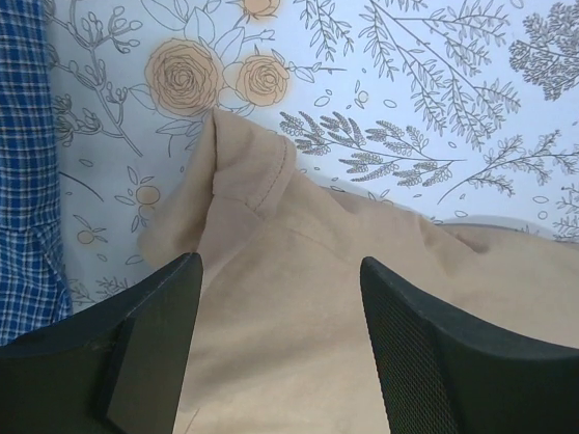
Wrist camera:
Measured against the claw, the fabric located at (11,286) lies left.
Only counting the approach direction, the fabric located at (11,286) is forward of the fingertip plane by 0.017 m.
